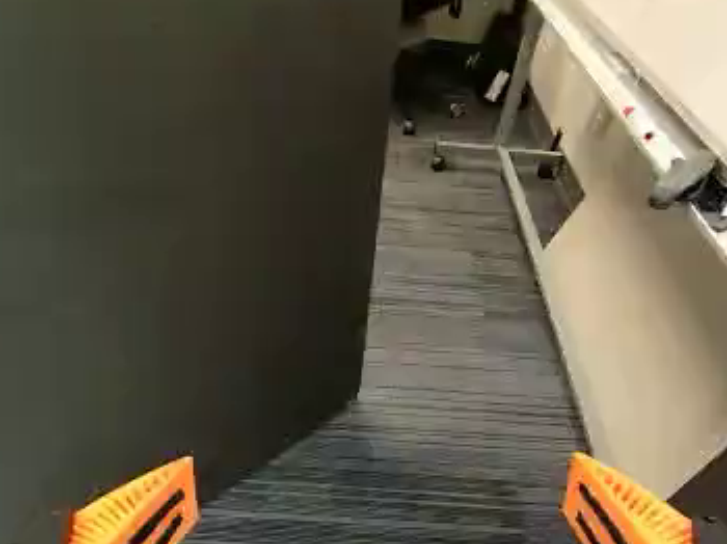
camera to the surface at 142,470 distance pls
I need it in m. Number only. 0.855
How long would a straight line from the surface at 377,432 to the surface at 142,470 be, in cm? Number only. 55.1
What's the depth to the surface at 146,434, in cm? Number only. 82.1
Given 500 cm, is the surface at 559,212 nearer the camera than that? Yes.
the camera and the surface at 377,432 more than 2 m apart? No.
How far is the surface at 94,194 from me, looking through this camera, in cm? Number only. 59.7
